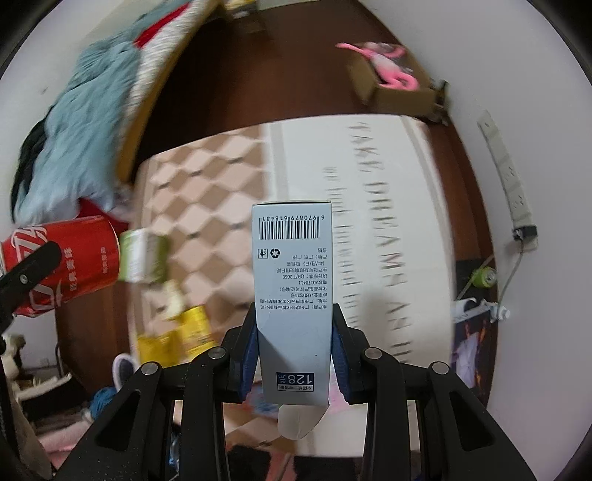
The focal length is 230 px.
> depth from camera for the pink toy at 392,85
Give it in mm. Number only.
598
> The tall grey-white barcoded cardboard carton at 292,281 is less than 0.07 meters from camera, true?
no
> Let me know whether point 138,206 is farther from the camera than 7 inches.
yes
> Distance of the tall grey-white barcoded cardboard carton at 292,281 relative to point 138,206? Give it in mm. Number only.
458
